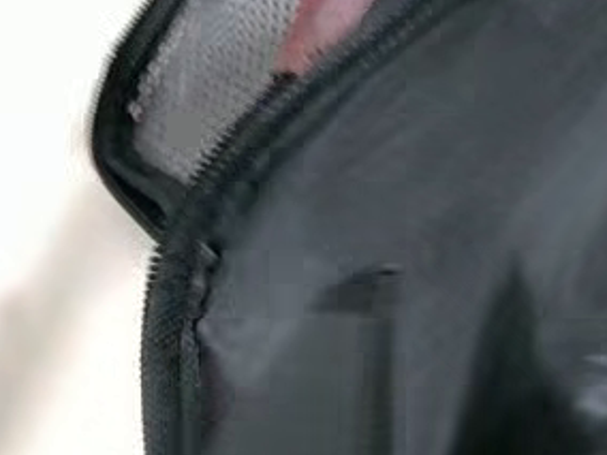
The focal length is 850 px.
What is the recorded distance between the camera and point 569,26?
0.120 meters

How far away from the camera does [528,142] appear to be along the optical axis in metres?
0.114

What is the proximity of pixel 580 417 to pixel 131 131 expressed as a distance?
190 millimetres

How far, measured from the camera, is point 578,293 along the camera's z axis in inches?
3.77

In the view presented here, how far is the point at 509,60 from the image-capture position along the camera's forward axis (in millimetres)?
124

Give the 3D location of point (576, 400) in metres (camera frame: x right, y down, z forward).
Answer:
(0.028, 0.018, 0.086)

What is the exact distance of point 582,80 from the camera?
113 mm

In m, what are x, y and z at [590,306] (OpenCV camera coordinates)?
(0.033, 0.009, 0.093)

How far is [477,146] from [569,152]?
0.052ft

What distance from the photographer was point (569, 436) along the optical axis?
0.082m

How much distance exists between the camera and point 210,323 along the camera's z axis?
14.9 cm

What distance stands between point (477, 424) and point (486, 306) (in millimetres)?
17

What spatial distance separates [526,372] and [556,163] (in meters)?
0.030

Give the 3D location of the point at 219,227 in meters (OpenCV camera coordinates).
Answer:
(-0.015, 0.000, 0.156)

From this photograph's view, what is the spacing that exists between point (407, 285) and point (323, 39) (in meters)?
0.099

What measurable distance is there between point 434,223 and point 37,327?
21.7 cm

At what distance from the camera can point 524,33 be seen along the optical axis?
0.410 ft

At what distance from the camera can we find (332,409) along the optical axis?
2.74 inches
